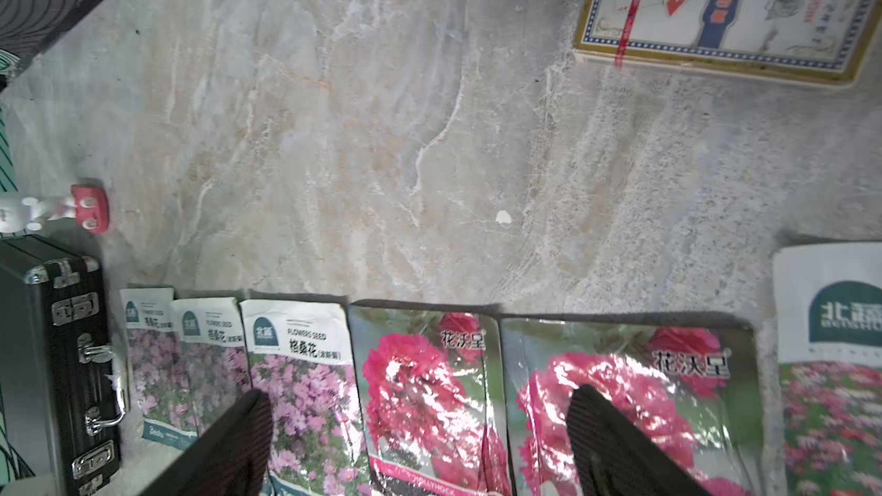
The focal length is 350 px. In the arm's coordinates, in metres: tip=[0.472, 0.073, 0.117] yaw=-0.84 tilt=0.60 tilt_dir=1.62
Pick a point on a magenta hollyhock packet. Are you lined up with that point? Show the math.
Magenta hollyhock packet: at (428, 355)
Where the gripper would land if it went straight down: (508, 286)
Offset right in the picture ≈ -0.047 m
Offset up in the picture ≈ -0.048 m
Picture right, in the arm's axes = (cos(yaw), sin(yaw)) = (cos(-0.84), sin(-0.84)) = (0.667, -0.745)
Picture up, in the arm's axes = (-sin(yaw), cos(yaw)) = (0.745, 0.667)
Move = offset right · picture right + offset up · picture up = -0.047 · (0.667, -0.745) + (-0.048) · (0.745, 0.667) = (-0.067, 0.003) m
Target = tip + move = (0.472, 0.073) + (-0.067, 0.003) = (0.405, 0.076) m
Length of the move = √((-0.067)² + 0.003²) = 0.067 m
Lined up (within 0.02 m)? 0.067 ≥ 0.02, so no
